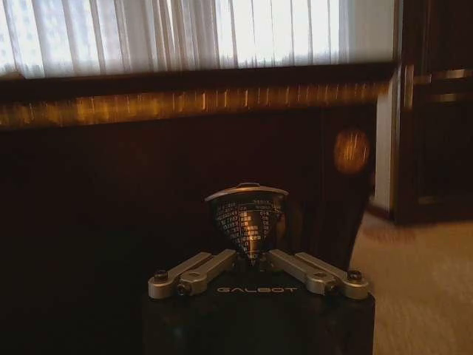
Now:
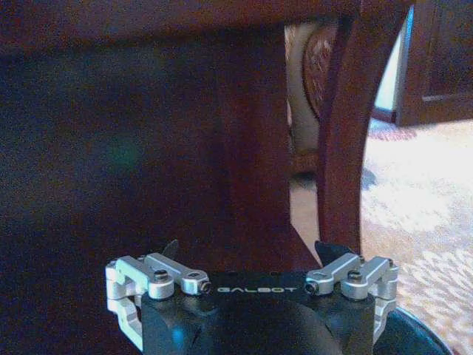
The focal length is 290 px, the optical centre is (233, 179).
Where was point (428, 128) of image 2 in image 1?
[426, 228]
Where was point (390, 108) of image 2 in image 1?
[387, 205]
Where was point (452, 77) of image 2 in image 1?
[445, 181]
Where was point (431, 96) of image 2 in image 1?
[427, 197]
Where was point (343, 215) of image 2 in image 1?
out of view
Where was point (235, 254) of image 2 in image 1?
out of view
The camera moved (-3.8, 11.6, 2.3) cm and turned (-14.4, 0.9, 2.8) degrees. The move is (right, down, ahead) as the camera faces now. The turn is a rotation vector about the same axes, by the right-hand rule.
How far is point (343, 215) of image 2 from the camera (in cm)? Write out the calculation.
Match in image 1: out of view, so can't triangulate
Depth by eye ≈ 49.9 cm
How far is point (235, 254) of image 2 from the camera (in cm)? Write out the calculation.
Match in image 1: out of view, so can't triangulate
Depth by eye ≈ 85.0 cm
